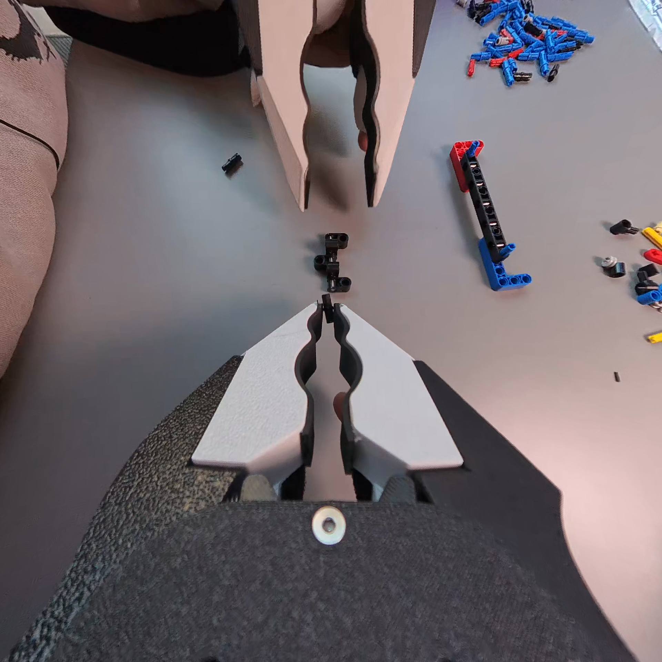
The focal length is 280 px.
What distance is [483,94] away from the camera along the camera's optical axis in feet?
0.770

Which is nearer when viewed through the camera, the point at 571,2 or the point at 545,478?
the point at 545,478

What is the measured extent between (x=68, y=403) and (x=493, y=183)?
0.318 metres

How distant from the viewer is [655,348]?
0.180m

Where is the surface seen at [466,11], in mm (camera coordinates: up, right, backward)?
(301, 128, -262)

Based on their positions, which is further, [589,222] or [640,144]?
[640,144]

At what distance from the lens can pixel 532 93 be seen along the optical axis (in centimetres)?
23.7

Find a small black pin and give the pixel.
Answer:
(326, 305)

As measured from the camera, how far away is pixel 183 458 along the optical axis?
0.064 m

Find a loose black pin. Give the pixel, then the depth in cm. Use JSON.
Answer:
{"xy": [232, 163], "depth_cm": 20.0}

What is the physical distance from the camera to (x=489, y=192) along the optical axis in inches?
7.45

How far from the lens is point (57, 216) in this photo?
0.625 ft

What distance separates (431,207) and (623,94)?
0.706ft

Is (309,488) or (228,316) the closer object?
(309,488)

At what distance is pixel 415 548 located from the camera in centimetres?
4.7

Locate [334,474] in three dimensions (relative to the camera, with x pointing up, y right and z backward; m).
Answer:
(-0.080, 0.002, -0.154)

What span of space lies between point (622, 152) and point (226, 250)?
32.0cm

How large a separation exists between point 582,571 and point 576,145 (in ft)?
0.965

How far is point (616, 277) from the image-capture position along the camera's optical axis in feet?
0.630
